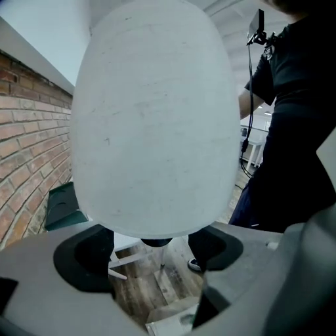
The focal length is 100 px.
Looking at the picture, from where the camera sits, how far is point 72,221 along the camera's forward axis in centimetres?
21.5

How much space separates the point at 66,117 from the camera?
1.763 ft

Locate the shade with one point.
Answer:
(153,119)

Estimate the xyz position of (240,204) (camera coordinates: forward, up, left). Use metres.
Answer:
(0.556, -0.226, -0.466)

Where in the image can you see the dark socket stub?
(157, 241)

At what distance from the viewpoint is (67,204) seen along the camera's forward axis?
0.239 metres

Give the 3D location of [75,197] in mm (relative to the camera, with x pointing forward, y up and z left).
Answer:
(281, -116, 358)

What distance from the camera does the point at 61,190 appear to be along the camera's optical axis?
0.978 feet

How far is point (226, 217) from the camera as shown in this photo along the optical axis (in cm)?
125.2

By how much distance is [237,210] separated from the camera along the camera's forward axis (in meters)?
0.557

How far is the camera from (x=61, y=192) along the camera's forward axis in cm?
28.8

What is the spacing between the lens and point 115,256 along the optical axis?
0.322m
